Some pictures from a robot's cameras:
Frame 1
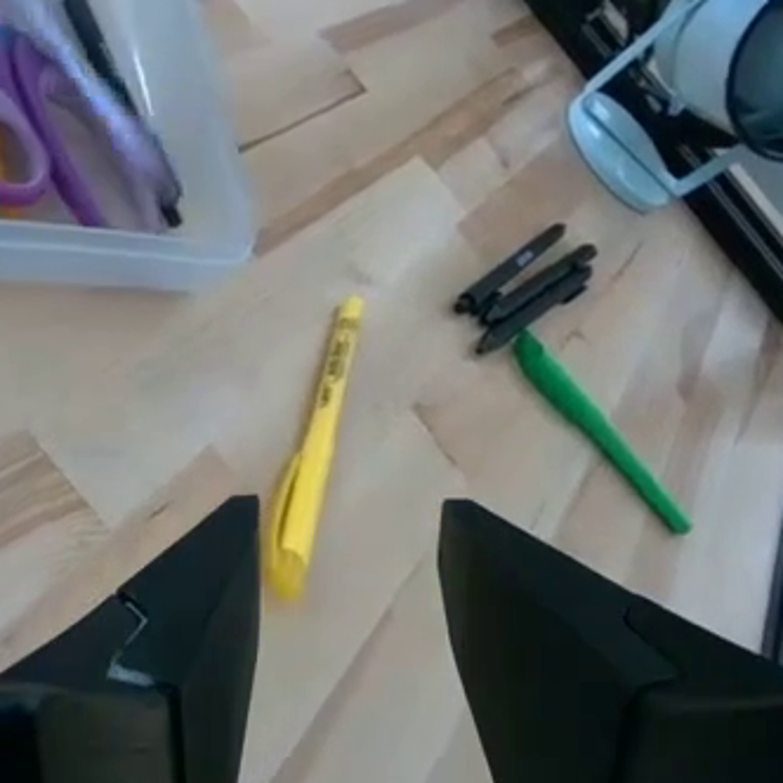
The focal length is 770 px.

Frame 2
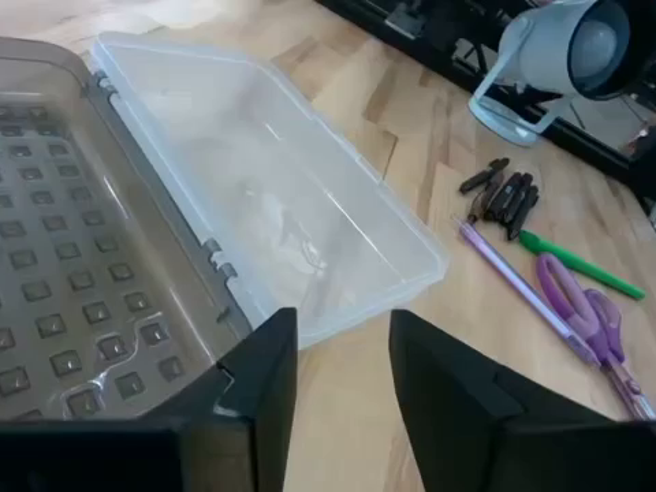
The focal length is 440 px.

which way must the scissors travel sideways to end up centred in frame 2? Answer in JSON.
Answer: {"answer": "left"}
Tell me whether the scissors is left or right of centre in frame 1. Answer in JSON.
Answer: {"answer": "left"}
